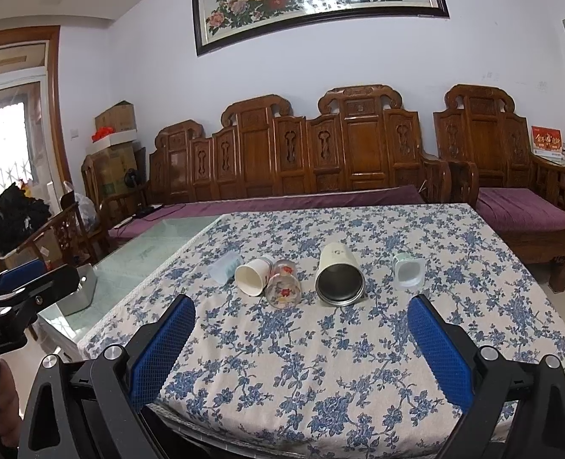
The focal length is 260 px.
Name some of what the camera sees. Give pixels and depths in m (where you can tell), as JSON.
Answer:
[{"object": "paper cup", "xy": [254, 277], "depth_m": 0.530}, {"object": "frosted cup", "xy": [223, 269], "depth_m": 0.633}, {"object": "flowered glass", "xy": [284, 283]}]

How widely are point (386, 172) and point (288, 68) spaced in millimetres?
927

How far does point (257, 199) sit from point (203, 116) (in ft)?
2.658

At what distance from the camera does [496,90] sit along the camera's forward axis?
103.8 cm

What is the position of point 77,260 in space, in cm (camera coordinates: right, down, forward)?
(-120.3, 18.3, 117.1)

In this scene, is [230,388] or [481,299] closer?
[230,388]

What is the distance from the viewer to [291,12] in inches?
51.01

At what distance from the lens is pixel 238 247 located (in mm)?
780

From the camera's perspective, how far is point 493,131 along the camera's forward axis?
1.125 m

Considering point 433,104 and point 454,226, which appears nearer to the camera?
point 454,226

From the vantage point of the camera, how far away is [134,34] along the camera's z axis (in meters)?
1.676

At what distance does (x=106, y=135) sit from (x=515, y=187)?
3.019m

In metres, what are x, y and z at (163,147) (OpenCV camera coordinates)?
(-1.002, -0.677, 1.956)

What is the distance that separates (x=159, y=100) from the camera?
186.9cm

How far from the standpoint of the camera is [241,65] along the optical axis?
1.562m

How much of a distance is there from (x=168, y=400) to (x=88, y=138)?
2.501 m

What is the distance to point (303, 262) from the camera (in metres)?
0.634

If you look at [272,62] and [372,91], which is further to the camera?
[272,62]
